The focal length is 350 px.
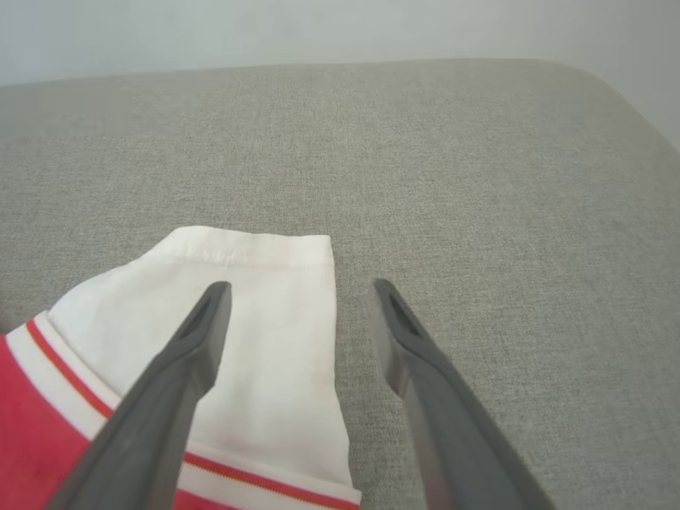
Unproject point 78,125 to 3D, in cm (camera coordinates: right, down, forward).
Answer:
(-20.2, -10.1, 25.7)

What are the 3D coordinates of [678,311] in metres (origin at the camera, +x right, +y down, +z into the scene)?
(0.179, 0.030, 0.190)

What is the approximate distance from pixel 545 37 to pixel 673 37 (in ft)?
0.598

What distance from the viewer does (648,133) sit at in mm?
298

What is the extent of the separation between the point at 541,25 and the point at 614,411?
0.506 m

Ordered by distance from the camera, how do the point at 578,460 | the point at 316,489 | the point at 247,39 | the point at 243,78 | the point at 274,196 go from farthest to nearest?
1. the point at 247,39
2. the point at 243,78
3. the point at 274,196
4. the point at 578,460
5. the point at 316,489

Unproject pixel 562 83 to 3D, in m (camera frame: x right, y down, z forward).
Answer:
(0.201, -0.155, 0.338)

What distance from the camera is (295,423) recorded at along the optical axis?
0.136 meters

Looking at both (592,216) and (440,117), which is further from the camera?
(440,117)

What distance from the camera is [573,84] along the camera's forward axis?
34.0 cm

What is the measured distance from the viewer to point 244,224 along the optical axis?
0.200 metres

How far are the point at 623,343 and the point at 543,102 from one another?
22.1 centimetres

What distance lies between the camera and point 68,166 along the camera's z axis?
0.225m

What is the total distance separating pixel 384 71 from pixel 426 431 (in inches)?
12.97

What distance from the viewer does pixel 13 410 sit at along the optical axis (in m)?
0.114

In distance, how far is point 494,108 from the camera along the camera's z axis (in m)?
0.297

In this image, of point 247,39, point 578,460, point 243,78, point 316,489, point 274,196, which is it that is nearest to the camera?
point 316,489

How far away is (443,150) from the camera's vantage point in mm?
254

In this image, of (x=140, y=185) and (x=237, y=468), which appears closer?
(x=237, y=468)

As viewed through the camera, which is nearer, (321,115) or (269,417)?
(269,417)

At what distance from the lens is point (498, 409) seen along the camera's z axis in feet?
0.502

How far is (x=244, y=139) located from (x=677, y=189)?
11.92 inches

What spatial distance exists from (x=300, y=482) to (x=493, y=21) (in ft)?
1.830
